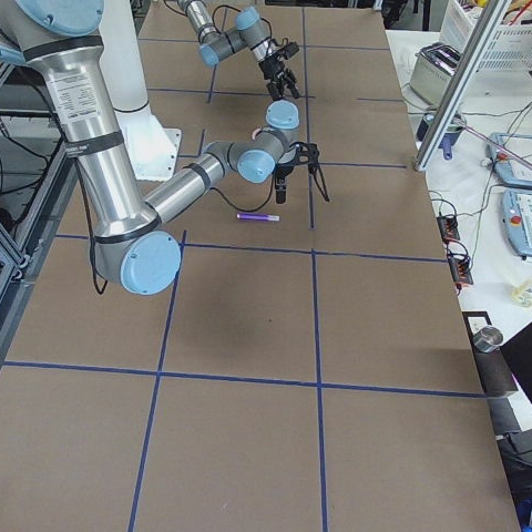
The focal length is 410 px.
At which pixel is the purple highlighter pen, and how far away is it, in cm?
(266, 217), 131.1 cm
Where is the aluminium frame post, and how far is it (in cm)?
(462, 89), 117.0 cm
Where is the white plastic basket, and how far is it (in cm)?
(531, 36), 185.6 cm
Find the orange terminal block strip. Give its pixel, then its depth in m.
(459, 265), 1.293 m
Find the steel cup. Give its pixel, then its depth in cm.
(488, 339), 108.4 cm
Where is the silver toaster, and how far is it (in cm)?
(435, 65), 174.4 cm
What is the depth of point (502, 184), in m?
1.543
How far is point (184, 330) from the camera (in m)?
1.090
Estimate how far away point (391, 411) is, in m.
0.973
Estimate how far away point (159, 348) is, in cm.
106.0
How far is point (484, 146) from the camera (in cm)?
167.4
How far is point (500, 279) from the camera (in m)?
1.308
